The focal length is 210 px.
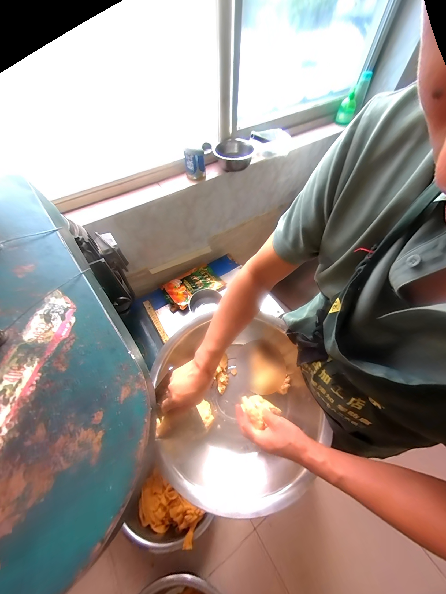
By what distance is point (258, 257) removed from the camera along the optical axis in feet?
1.34

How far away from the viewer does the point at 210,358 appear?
436 mm

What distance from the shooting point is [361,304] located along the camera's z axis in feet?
0.81

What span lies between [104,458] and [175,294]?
2.791ft

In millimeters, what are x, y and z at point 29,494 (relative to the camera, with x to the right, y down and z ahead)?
(-189, 194, 207)

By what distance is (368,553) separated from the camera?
997 mm

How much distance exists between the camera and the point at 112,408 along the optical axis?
0.25 meters

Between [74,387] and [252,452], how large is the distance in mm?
518

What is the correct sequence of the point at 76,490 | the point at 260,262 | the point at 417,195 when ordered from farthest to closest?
the point at 260,262, the point at 76,490, the point at 417,195

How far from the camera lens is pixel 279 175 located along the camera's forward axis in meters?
1.11

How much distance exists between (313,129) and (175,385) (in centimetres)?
139.2

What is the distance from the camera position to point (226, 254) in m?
1.24

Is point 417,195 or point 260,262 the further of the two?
point 260,262

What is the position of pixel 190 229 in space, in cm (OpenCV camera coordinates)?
(-16.2, -33.4, 103.8)

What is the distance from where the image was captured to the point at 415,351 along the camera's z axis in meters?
0.23

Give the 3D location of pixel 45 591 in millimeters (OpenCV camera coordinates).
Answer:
(-144, 239, 171)

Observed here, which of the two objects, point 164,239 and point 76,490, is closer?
point 76,490

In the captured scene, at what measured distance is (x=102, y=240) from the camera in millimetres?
670

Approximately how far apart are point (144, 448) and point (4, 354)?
0.741 ft

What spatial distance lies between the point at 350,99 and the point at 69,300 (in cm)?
167.3

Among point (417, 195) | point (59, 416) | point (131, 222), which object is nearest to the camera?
point (417, 195)

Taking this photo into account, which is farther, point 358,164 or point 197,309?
point 197,309

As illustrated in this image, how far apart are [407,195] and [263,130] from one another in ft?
3.46
